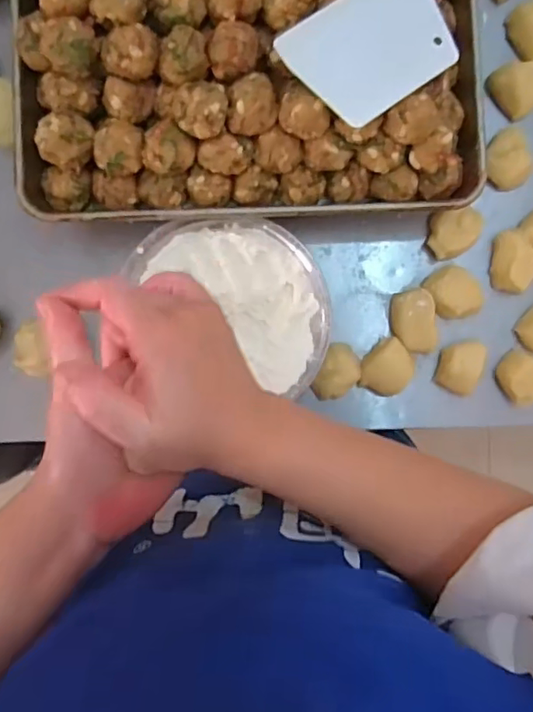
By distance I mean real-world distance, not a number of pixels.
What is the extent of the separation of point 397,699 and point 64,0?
1.650 ft

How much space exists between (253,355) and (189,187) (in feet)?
0.53

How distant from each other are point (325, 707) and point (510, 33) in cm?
60.1

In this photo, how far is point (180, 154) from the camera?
47.9 centimetres

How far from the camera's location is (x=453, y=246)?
1.793 feet

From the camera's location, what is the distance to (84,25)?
0.46 metres

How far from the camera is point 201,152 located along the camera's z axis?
48.5cm

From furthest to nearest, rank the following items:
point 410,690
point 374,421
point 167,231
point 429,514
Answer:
point 374,421
point 167,231
point 429,514
point 410,690

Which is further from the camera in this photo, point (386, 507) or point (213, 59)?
point (213, 59)

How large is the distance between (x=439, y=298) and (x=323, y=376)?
5.23 inches

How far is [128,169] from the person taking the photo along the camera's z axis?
0.49 meters

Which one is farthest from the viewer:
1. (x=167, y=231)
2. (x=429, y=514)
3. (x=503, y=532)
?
(x=167, y=231)

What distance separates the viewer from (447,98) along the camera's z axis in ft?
1.64

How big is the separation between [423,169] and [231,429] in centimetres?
30.6

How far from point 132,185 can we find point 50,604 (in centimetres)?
33.4

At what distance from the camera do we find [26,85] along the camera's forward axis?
1.623 ft

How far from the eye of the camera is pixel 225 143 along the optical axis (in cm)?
47.3

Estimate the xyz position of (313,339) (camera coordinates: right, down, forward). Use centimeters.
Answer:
(4.3, -1.6, 53.2)

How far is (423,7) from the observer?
1.472ft

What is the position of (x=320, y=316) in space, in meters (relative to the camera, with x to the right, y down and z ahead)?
(0.049, -0.036, 0.529)

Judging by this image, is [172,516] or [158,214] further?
[158,214]

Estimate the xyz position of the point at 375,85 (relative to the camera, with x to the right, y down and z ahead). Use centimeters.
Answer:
(8.7, -21.6, 45.5)

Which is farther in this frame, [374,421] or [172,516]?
[374,421]
